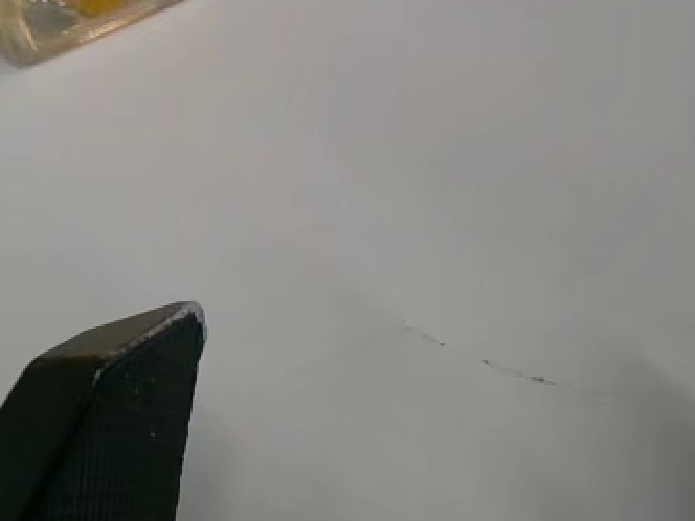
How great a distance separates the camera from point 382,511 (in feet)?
0.376

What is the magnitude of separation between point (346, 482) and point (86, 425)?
54 millimetres

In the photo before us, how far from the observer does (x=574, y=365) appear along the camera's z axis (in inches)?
4.85

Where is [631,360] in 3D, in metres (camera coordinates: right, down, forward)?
(0.042, 0.015, 0.121)

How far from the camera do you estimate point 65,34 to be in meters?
0.193

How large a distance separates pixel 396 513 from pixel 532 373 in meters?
0.029

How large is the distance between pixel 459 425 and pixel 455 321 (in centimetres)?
1.8

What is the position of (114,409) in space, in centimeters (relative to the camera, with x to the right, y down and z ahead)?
(-2.1, 1.3, 7.7)

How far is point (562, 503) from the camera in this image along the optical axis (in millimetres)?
111

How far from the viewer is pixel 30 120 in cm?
18.1

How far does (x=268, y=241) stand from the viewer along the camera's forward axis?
0.149 meters

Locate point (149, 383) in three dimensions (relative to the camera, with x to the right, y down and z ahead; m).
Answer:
(-0.020, 0.013, 0.087)

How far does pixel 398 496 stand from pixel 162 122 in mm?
96

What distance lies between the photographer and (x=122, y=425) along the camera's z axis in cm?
7.9

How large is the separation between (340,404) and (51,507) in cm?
6.4

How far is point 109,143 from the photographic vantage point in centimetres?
17.2

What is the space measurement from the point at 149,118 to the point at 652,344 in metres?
0.110

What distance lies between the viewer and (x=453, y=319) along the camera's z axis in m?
0.132
